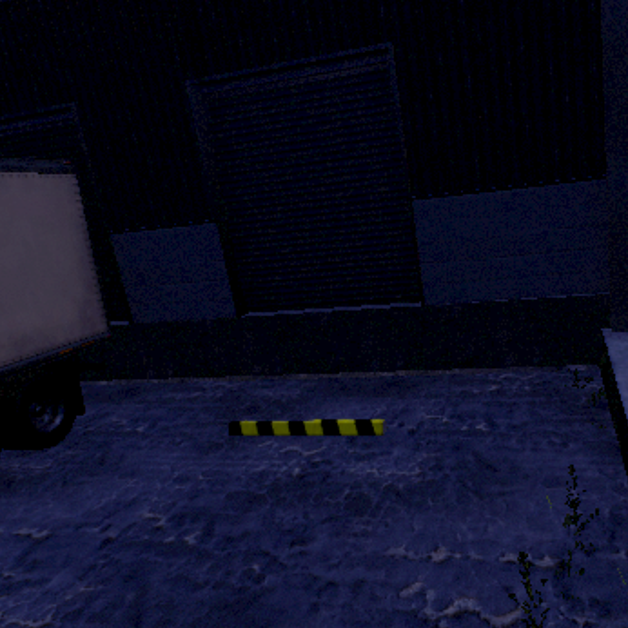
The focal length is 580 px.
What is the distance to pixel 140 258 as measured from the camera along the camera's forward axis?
32.0 feet

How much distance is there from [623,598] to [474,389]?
451cm

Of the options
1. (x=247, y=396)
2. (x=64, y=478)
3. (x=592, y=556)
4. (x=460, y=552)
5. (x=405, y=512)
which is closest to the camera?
(x=592, y=556)

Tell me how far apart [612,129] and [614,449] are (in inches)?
146

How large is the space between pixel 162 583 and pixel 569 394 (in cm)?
541

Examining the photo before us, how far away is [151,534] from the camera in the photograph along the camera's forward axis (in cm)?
596

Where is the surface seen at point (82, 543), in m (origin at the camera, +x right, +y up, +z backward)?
(-2.20, -2.25, -6.05)

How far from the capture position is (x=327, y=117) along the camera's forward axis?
26.7 feet

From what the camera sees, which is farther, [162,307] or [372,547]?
[162,307]

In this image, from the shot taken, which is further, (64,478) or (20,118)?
(20,118)

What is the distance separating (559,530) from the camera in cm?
472

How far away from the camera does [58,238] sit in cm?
916

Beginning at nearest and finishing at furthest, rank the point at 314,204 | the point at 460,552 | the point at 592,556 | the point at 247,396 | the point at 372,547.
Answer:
the point at 592,556, the point at 460,552, the point at 372,547, the point at 314,204, the point at 247,396

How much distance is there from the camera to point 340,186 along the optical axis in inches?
329

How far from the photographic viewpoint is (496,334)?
7.94 metres

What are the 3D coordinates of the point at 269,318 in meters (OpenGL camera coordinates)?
(-0.63, -0.08, -9.21)

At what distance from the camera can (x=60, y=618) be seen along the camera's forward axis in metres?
4.96

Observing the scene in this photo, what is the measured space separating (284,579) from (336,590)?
1.63 feet

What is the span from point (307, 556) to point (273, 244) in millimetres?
5078

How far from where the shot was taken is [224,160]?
891 centimetres

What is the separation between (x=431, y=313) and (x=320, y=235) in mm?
2016

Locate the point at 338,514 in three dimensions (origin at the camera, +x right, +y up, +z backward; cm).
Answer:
(27, -196, -566)

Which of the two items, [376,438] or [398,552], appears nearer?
[398,552]
